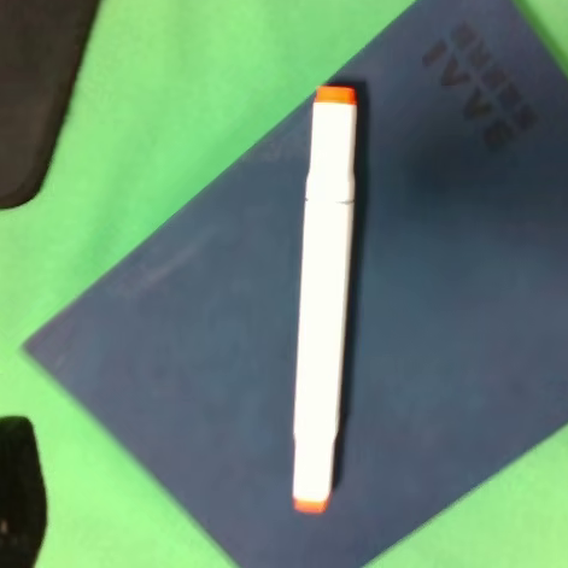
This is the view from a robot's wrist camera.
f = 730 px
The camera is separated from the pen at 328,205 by 10.0 inches.
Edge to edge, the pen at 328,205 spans 0.7 inches.
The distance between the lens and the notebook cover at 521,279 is 10.7 inches.
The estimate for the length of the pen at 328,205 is 6.3 inches.
